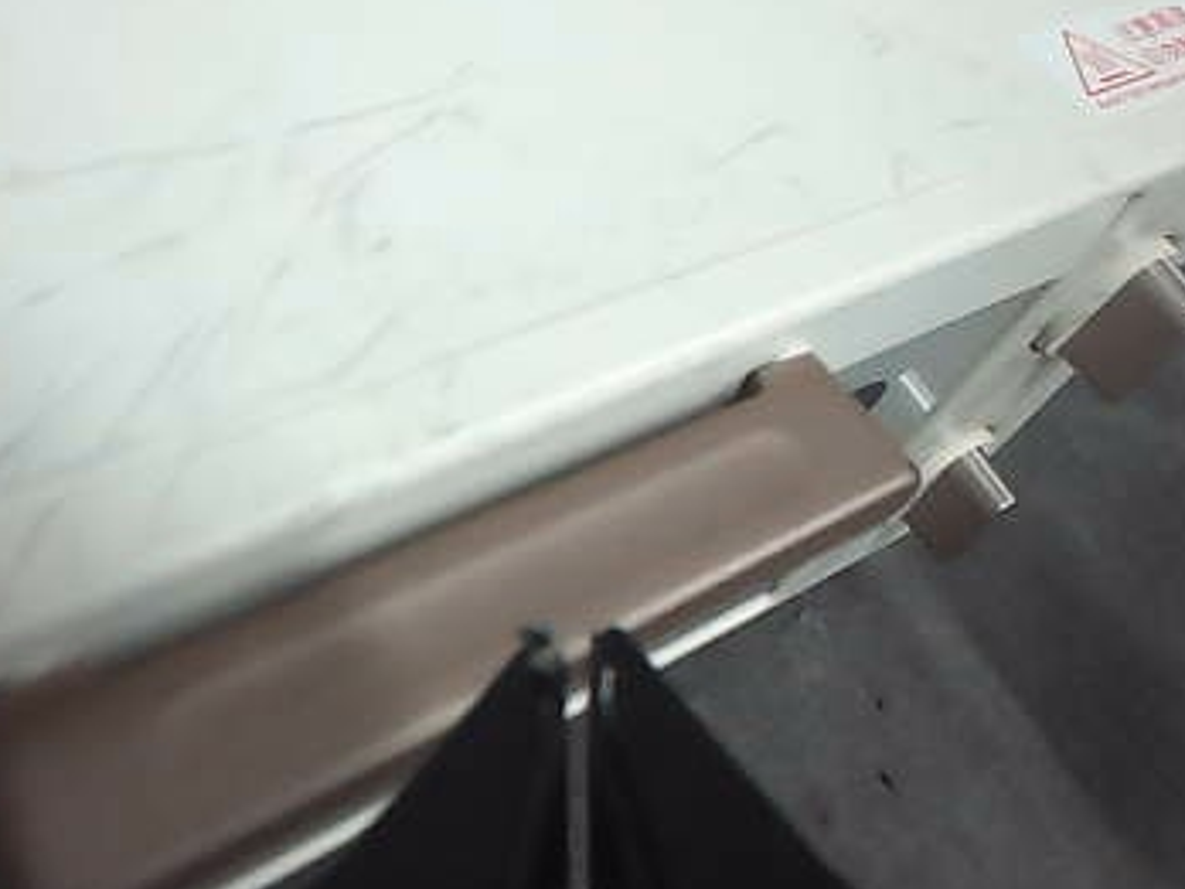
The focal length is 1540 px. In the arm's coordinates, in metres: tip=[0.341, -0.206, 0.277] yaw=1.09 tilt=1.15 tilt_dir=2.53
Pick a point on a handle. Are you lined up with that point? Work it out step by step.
Handle: pixel (386, 669)
Where the gripper would land, going straight down: (468, 836)
Gap right in the picture ≈ -0.008 m
Gap up in the picture ≈ 0.025 m
Picture right, in the arm's axes = (cos(yaw), sin(yaw)) = (cos(1.09), sin(1.09)) = (0.462, 0.887)
Picture up, in the arm's axes = (-sin(yaw), cos(yaw)) = (-0.887, 0.462)
Move = gap right × picture right + gap up × picture up = -0.008 × (0.462, 0.887) + 0.025 × (-0.887, 0.462) = (-0.026, 0.004) m
New position = tip + move = (0.341, -0.206) + (-0.026, 0.004) = (0.315, -0.202) m
Distance to move = √((-0.026)² + 0.004²) = 0.026 m
Lined up (within 0.02 m)? 0.026 ≥ 0.02, so no
